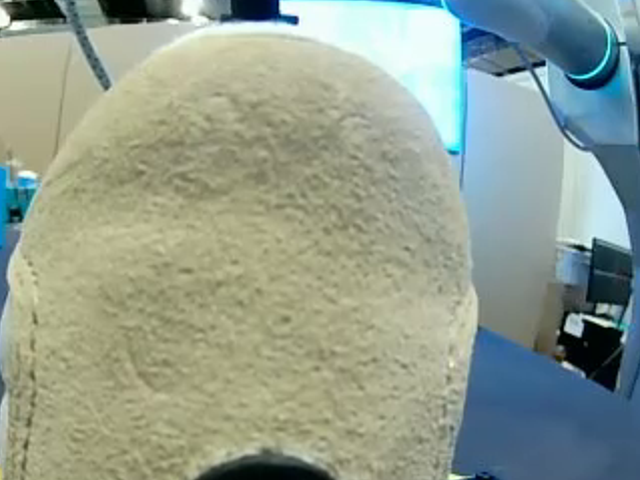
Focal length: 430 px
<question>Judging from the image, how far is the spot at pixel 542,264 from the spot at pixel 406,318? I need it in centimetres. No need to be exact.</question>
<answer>Approx. 297 centimetres</answer>
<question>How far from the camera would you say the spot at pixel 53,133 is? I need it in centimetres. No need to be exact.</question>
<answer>Approx. 206 centimetres</answer>
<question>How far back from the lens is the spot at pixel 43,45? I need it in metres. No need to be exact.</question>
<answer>Approx. 2.00 metres</answer>
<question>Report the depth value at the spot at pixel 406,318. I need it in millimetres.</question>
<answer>Approx. 53 millimetres</answer>
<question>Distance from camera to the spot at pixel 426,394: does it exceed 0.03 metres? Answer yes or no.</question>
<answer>Yes</answer>
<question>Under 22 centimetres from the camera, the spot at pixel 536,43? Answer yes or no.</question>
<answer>No</answer>
